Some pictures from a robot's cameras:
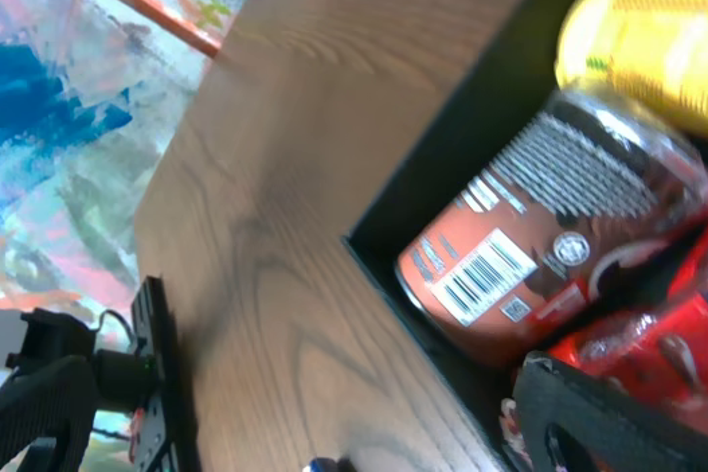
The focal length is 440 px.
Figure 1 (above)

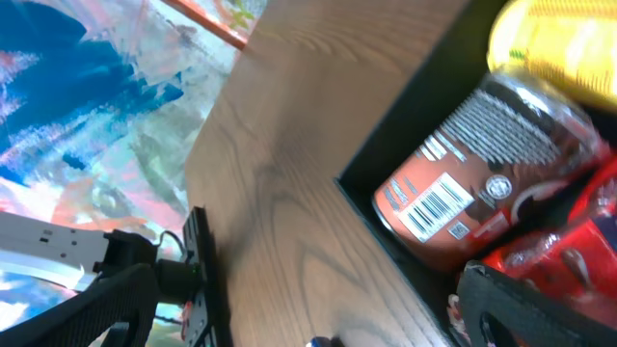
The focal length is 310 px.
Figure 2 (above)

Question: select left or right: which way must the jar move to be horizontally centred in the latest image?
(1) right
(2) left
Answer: (2) left

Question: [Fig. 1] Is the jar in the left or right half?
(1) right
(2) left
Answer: (1) right

